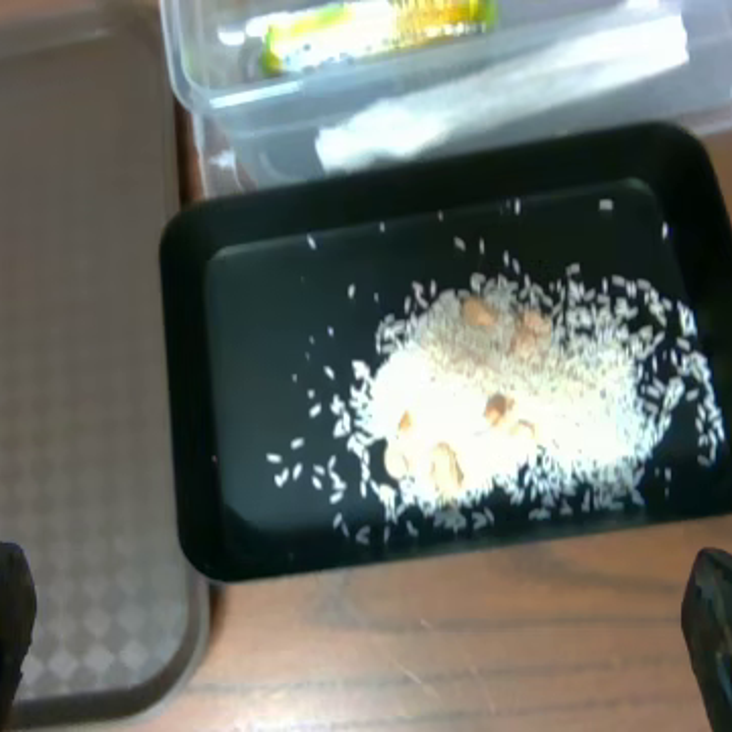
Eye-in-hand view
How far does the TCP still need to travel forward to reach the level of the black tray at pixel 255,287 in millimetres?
272
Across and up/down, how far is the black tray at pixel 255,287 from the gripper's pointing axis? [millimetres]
left by 53, down by 41
